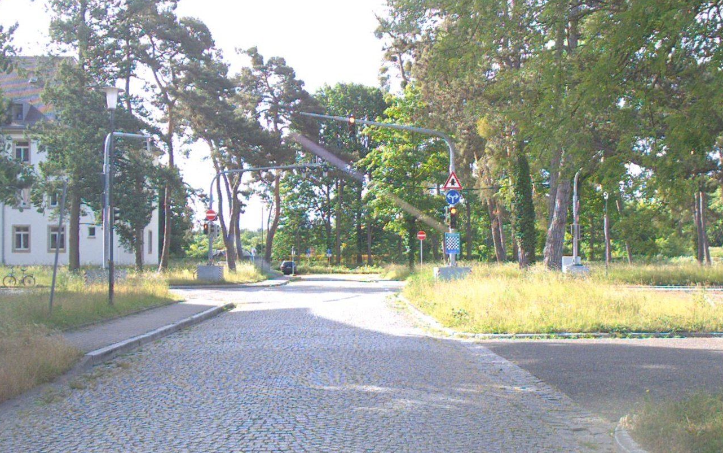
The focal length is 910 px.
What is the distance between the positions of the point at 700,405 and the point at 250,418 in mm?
4201

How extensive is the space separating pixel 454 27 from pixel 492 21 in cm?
163

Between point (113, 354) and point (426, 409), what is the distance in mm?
7171

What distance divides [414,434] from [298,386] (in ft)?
9.89

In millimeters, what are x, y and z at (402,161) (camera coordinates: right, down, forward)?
(3112, -4621, 68740)

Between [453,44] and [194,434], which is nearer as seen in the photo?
[194,434]

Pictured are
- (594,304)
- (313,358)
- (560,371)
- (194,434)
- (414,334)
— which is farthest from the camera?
(594,304)

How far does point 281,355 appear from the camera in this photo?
14199 millimetres

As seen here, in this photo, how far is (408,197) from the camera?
65.6 metres

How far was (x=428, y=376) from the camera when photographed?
469 inches

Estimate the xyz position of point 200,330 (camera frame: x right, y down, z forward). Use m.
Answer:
(-3.59, 2.22, 20.34)

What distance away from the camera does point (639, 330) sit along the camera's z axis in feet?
61.0

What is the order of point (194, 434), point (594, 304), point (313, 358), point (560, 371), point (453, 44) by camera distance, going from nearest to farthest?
point (194, 434) → point (453, 44) → point (560, 371) → point (313, 358) → point (594, 304)

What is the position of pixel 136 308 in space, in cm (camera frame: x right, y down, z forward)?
(-600, 207, 2423)

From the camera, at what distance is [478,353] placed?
15393 mm

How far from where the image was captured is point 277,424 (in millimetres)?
8442

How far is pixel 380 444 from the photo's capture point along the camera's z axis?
24.8 ft

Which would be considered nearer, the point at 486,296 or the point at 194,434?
the point at 194,434

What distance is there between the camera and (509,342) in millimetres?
17068

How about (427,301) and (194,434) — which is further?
(427,301)

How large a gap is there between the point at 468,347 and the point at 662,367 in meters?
4.60

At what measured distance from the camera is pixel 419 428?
27.0 feet

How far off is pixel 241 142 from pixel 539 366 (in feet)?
153
